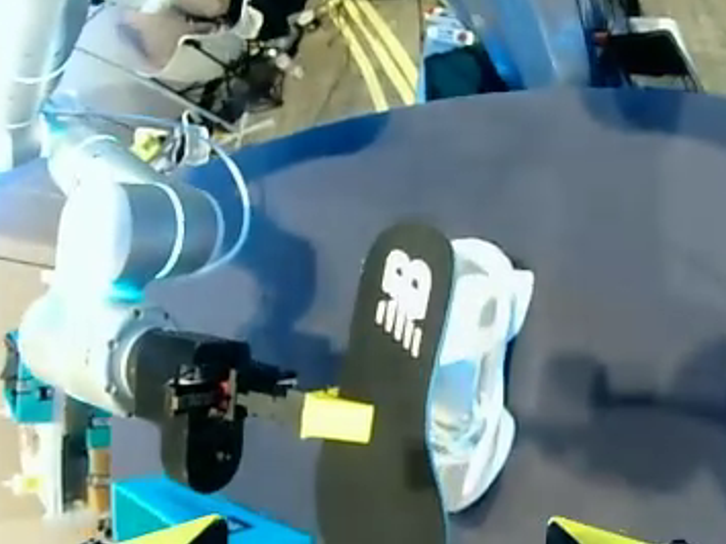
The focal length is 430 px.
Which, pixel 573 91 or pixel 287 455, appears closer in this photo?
pixel 573 91

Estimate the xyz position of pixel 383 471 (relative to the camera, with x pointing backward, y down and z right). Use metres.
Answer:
(-0.232, 0.115, 0.011)

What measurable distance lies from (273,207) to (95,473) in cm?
155.2

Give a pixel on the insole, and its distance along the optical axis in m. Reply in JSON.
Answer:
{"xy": [387, 416], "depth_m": 0.237}

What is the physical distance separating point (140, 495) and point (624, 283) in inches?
29.88

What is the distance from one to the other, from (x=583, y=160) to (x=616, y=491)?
0.383 metres

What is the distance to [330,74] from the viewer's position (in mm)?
1935

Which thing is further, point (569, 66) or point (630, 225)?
point (569, 66)

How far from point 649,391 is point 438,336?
0.977 ft

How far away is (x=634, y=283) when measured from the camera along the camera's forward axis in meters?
0.403

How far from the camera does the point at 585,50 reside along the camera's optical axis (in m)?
0.788

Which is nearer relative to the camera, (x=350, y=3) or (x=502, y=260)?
(x=502, y=260)

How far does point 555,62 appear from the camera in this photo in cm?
79.1

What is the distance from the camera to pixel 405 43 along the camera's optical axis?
5.704ft

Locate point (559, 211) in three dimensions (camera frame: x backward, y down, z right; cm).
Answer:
(-46.9, -7.9, 22.6)

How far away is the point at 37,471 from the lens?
133.8 cm

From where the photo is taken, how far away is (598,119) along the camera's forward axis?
0.469 m

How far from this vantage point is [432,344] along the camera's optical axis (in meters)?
0.234
